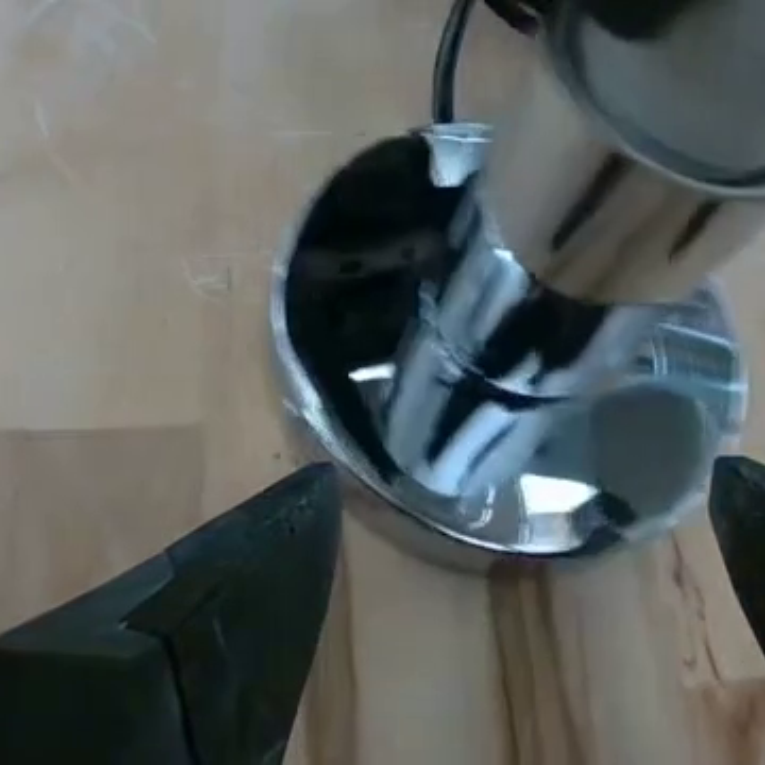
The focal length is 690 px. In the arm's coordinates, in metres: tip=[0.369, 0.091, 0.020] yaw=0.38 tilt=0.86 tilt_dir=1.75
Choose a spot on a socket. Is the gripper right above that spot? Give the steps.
Socket: pixel (511, 426)
Spot straight below the gripper: (509, 524)
Gap right in the picture ≈ -0.001 m
Gap up in the picture ≈ 0.016 m
Picture right, in the arm's axes = (cos(yaw), sin(yaw)) = (cos(0.38), sin(0.38)) = (0.929, 0.371)
Picture up, in the arm's axes = (-sin(yaw), cos(yaw)) = (-0.371, 0.929)
Move = gap right · picture right + gap up · picture up = -0.001 · (0.929, 0.371) + 0.016 · (-0.371, 0.929) = (-0.007, 0.014) m
Target = tip + move = (0.369, 0.091) + (-0.007, 0.014) = (0.362, 0.105) m
Length of the move = √((-0.007)² + 0.014²) = 0.016 m
Lined up (within 0.02 m)? 0.016 < 0.02, so yes
